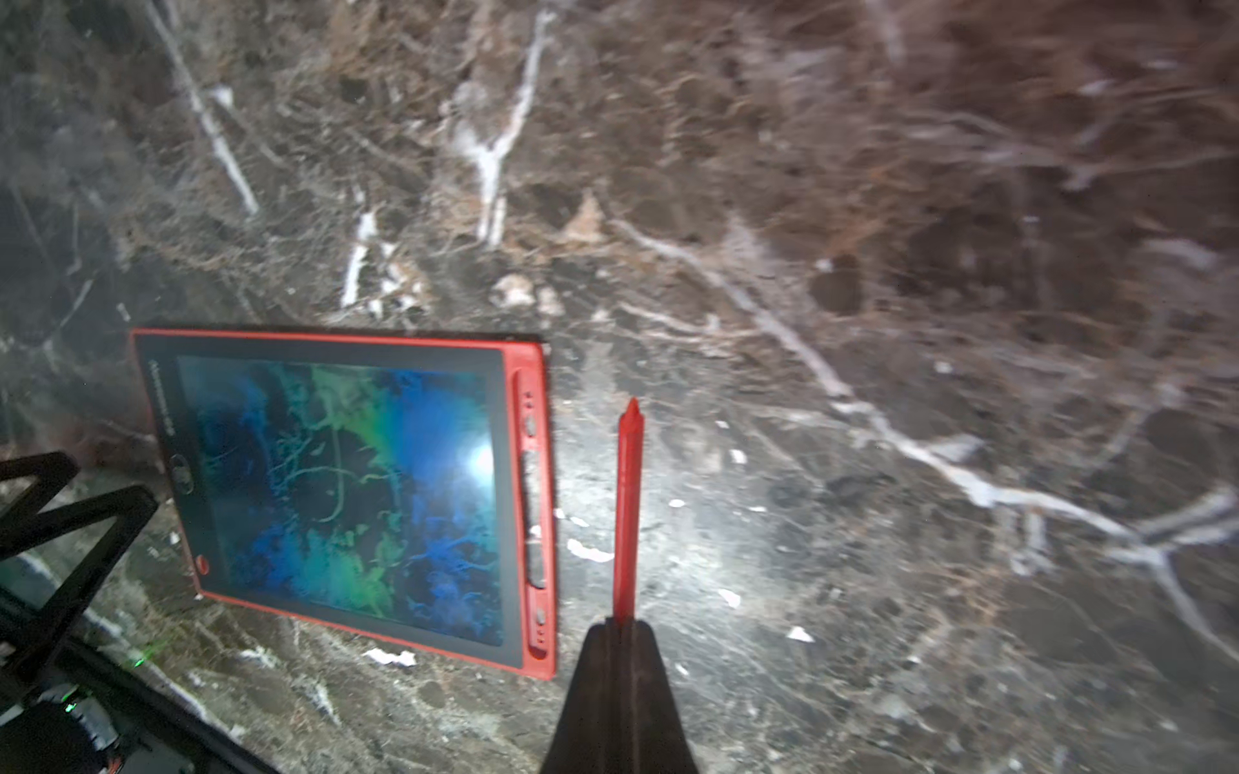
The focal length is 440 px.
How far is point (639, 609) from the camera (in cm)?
18.1
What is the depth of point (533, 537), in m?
0.184
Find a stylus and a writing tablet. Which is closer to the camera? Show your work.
Stylus: pixel (626, 520), depth ≈ 8.7 cm
Writing tablet: pixel (350, 453), depth ≈ 19.9 cm
Compare the depths: 8.7 < 19.9
Answer: stylus
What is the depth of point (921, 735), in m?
0.161
